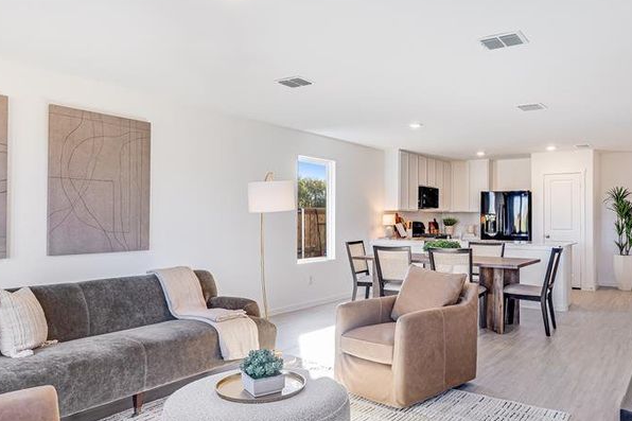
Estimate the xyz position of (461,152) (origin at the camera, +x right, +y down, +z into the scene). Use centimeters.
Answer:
(263, -105, 847)

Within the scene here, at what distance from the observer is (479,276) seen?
5354 millimetres

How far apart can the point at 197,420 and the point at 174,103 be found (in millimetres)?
3585

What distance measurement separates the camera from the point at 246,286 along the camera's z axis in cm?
571

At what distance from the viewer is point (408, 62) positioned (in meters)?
3.59

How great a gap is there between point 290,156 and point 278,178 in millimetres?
374

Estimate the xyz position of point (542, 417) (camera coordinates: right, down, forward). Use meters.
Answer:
(1.41, 1.29, 2.88)

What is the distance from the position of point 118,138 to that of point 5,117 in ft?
2.78

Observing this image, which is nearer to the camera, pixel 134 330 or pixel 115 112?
pixel 134 330

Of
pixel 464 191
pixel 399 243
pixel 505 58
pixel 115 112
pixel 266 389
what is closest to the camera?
pixel 266 389

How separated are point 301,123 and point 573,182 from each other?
5.17 metres

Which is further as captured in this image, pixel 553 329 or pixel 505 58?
pixel 553 329

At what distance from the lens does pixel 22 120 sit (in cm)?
393

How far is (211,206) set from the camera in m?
5.34

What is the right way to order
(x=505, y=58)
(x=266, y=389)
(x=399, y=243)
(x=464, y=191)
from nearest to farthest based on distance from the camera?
(x=266, y=389) → (x=505, y=58) → (x=399, y=243) → (x=464, y=191)

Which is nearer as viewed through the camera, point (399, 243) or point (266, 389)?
point (266, 389)

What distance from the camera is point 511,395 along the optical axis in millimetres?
3274

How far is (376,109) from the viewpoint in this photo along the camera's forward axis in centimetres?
521

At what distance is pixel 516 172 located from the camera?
936 cm

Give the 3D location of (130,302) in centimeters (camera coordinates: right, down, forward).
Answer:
(-142, 72, 389)

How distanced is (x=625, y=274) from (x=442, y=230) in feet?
11.1

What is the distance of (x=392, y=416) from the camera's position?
297 cm

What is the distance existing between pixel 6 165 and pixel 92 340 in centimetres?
152
